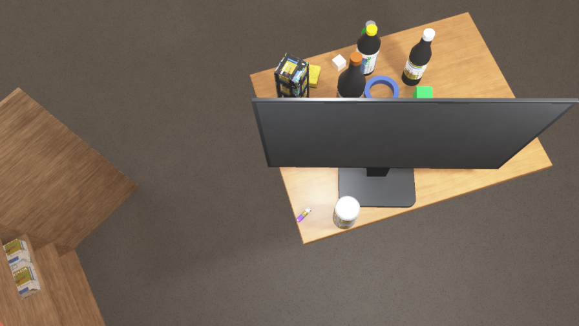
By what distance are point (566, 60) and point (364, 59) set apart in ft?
5.79

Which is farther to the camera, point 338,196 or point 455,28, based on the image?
point 455,28

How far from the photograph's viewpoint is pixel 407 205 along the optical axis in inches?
49.85

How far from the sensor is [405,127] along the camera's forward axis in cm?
95.5

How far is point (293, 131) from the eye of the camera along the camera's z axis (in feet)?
3.25

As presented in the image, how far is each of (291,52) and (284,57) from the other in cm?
140.0

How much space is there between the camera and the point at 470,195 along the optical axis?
2242 millimetres

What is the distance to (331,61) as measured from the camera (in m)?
1.42

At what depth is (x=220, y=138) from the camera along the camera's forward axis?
2406mm

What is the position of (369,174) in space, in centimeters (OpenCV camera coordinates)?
(23.1, 3.5, 128.7)

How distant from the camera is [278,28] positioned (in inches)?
103.76

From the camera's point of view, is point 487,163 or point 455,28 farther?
point 455,28

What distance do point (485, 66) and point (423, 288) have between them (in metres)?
1.12

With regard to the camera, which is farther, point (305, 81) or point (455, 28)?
point (455, 28)

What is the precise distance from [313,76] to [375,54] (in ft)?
0.67

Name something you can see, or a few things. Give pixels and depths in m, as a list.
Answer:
- box (292, 77): 1.197 m
- can (346, 212): 1.152 m
- cube (338, 63): 1.410 m
- monitor (399, 138): 1.008 m

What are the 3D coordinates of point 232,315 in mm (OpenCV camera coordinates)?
(-266, 715, 2092)

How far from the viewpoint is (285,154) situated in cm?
112.1
